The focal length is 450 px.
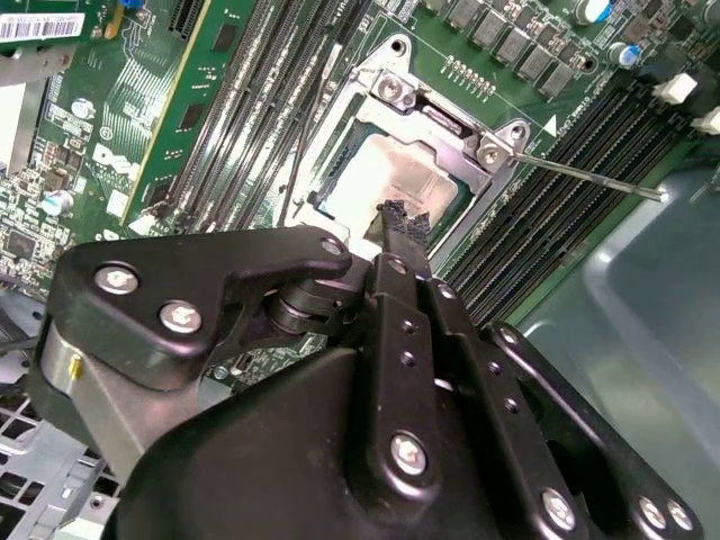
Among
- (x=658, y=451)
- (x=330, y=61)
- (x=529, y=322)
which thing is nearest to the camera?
(x=658, y=451)

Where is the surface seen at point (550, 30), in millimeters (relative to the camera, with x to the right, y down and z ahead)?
(67, -83, 154)

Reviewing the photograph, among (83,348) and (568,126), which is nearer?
(83,348)

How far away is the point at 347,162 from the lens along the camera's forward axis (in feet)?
0.57

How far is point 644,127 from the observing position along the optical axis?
167 millimetres

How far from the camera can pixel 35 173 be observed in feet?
0.62

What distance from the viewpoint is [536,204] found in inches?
7.30

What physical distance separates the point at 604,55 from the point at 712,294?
0.09m

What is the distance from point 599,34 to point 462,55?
1.87 inches

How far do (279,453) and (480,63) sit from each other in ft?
0.50

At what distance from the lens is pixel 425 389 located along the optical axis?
0.253ft

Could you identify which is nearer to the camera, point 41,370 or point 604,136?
point 41,370

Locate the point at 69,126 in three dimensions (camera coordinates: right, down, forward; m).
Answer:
(-0.116, -0.057, 0.177)

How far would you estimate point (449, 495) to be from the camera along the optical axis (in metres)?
0.07

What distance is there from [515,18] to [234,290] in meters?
0.14

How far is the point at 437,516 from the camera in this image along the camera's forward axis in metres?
0.06

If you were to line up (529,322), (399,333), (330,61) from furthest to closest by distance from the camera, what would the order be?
(529,322), (330,61), (399,333)

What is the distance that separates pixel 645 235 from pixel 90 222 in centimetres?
23.9

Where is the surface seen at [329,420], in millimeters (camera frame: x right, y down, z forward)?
(-5, 24, 71)

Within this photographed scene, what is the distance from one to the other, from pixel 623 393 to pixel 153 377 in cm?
15.3

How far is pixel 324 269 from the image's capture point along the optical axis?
0.11 meters

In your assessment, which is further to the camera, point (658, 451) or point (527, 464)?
point (658, 451)

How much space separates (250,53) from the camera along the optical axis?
6.23 inches
